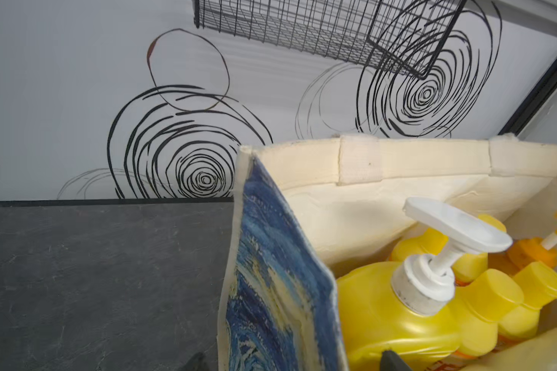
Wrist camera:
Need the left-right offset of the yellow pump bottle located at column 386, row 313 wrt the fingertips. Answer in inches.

right by 2.5 inches

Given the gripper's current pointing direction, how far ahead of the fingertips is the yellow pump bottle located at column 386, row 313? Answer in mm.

65 millimeters

